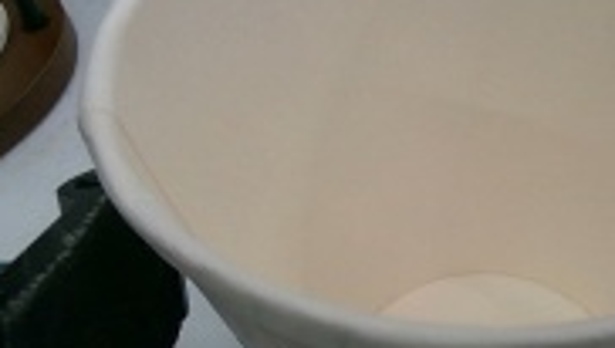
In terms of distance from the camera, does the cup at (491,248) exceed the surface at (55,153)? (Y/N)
N.
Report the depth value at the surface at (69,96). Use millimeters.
Around 231 mm.
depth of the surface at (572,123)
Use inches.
Around 4.0 in.
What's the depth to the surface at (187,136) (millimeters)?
Around 82 mm.
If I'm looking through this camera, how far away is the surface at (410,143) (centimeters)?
Around 10.8 cm.
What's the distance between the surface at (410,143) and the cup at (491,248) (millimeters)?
Around 31 mm.
